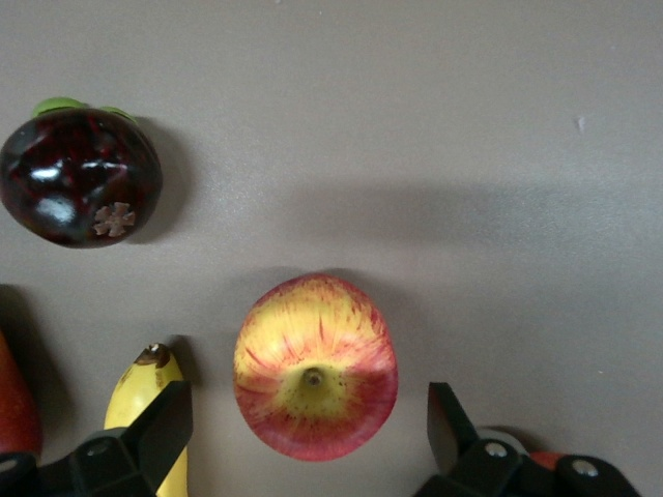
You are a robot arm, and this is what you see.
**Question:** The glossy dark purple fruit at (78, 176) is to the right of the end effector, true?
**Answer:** No.

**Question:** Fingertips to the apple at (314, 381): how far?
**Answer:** 1.6 centimetres.

